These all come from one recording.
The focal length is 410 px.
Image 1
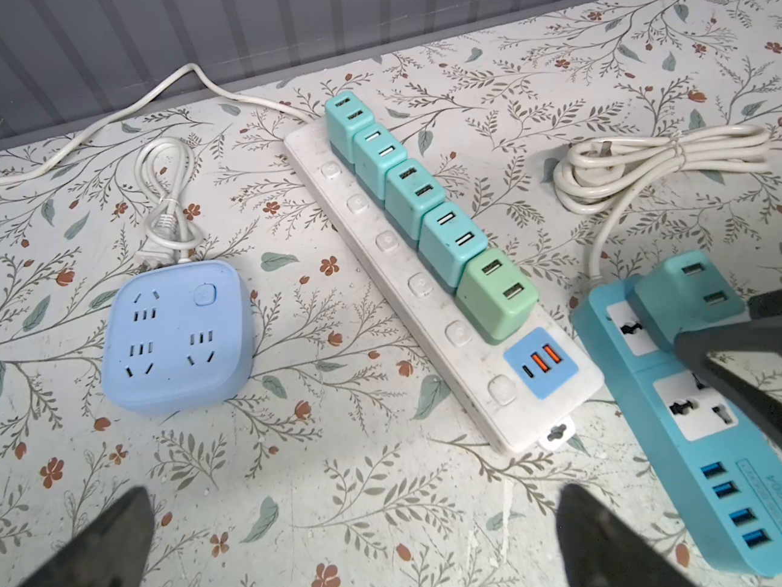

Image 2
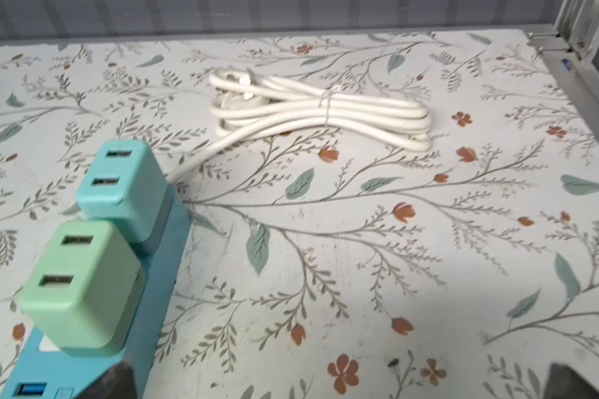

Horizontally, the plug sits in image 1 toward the right.
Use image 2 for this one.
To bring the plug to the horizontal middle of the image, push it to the right.
